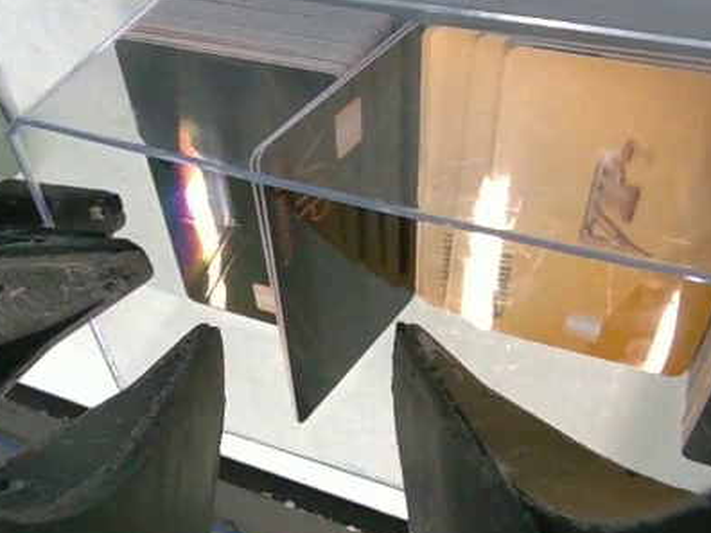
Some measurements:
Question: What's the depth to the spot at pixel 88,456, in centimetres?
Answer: Approx. 8.2 centimetres.

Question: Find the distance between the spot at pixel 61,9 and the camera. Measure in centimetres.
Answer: Approx. 20.1 centimetres.

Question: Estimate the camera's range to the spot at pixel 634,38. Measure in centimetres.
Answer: Approx. 15.2 centimetres.

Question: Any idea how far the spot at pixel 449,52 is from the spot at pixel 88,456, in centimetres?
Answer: Approx. 11.1 centimetres.

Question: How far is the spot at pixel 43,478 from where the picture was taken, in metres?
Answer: Approx. 0.073 metres.

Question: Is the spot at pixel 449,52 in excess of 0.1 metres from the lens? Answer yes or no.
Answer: Yes.

